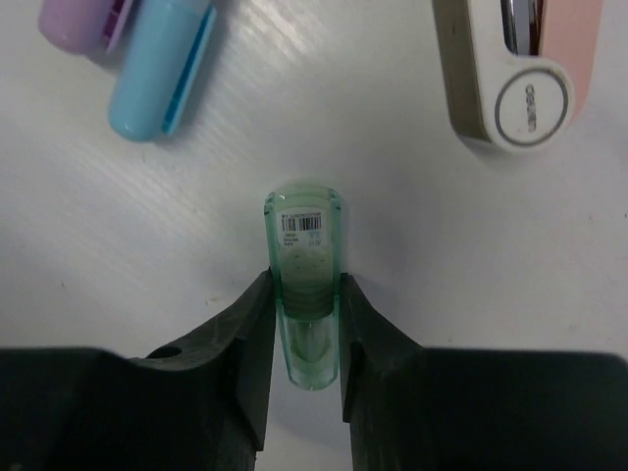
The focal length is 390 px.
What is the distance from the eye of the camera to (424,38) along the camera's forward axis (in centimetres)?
12.1

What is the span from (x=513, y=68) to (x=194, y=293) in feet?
0.426

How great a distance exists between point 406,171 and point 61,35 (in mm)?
110

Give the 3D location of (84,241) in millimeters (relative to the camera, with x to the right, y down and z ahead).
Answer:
(-87, 3, 140)

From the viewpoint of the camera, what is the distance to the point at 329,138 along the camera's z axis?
0.131m

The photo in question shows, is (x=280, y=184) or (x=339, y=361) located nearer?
(x=280, y=184)

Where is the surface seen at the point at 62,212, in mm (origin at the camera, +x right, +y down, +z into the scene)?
(-93, -7, 136)

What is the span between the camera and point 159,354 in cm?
7.4

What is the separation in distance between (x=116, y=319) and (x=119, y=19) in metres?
0.107

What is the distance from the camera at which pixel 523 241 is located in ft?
0.480

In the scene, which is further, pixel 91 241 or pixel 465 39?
pixel 91 241

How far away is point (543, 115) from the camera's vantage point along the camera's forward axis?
0.349 ft

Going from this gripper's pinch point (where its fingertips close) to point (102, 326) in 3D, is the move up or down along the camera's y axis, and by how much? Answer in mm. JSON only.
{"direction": "down", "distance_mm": 18}

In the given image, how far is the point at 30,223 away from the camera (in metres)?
0.137

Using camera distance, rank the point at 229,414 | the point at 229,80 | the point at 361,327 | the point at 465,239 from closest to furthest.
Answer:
1. the point at 229,414
2. the point at 361,327
3. the point at 229,80
4. the point at 465,239

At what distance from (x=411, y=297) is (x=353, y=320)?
0.063m

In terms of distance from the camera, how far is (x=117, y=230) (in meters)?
0.139

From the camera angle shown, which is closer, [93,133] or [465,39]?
[465,39]

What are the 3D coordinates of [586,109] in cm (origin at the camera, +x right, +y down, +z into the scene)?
(9.0, -4.2, 13.0)

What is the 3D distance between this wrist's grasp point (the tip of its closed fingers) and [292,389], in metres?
0.052

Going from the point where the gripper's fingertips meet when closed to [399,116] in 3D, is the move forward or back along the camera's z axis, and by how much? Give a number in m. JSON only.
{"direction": "back", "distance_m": 0.020}

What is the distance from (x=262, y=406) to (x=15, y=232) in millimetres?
111

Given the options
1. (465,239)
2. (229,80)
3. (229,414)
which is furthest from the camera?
(465,239)

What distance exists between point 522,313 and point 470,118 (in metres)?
0.089

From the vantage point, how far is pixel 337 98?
0.126 metres

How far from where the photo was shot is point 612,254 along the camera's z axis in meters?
0.150

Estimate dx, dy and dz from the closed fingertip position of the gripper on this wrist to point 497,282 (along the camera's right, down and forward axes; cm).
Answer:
(7.5, 0.1, 0.3)
